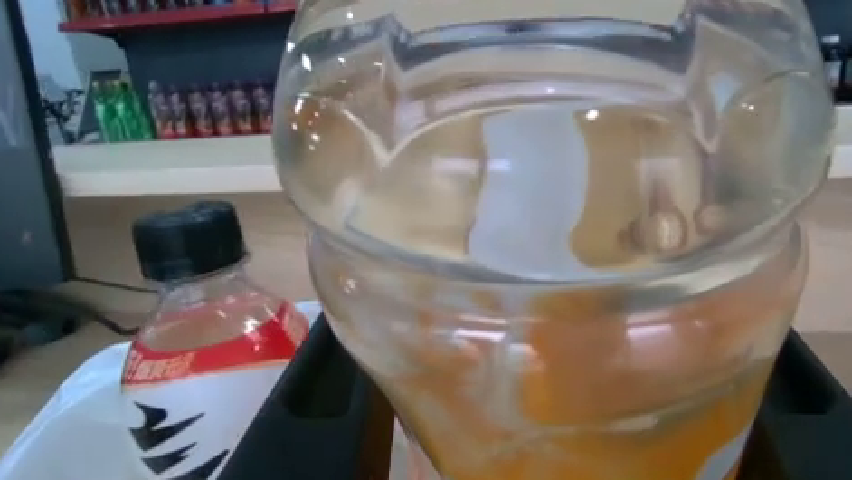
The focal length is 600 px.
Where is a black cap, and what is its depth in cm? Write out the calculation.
Location: (190, 240)
Edge pixels: (180, 210), (197, 273)
Span in the image = √((197 - 180)² + (273 - 210)²) = 65 px
Real span ≈ 2.0 cm
Distance from the camera = focal length × real span / span in the image = 600 × 2.0 / 65 = 18.5 cm
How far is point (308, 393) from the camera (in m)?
0.088
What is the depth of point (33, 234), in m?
0.442
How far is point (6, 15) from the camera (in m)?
0.417
